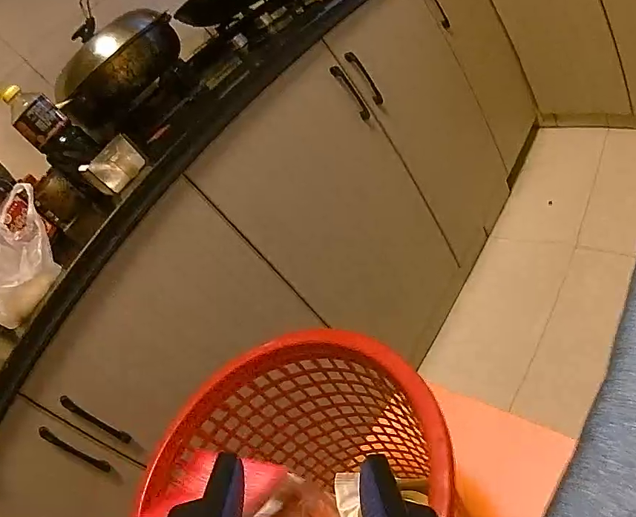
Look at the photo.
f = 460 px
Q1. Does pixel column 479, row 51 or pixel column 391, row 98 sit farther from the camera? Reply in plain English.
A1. Pixel column 479, row 51, by depth.

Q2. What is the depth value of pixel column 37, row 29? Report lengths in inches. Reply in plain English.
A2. Pixel column 37, row 29 sits about 35.0 inches away.

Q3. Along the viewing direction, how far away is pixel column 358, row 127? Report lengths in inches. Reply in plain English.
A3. Estimated at 34.4 inches.

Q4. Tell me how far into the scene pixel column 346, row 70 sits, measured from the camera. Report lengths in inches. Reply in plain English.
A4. 33.2 inches from the camera.

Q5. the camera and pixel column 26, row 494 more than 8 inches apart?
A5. Yes.

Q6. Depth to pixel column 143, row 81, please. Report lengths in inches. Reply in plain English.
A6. About 32.4 inches from the camera.

